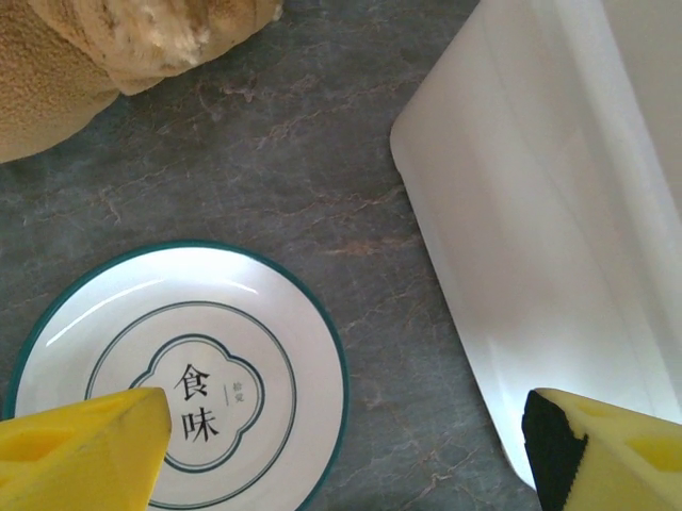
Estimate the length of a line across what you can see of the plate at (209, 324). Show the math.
Real size ≈ 17.7 cm
Edges: (64, 292), (333, 460)
Size in pixels = √((333 − 64)² + (460 − 292)²) = 317 px
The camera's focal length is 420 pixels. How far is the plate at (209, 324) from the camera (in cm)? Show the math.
Depth = focal length × real size ÷ size in pixels = 420 × 17.7 ÷ 317 = 23.5 cm
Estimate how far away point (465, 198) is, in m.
0.228
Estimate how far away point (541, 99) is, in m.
0.151
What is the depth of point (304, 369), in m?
0.255
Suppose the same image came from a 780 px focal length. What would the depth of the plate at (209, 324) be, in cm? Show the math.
Depth = focal length × real size ÷ size in pixels = 780 × 17.7 ÷ 317 = 43.6 cm
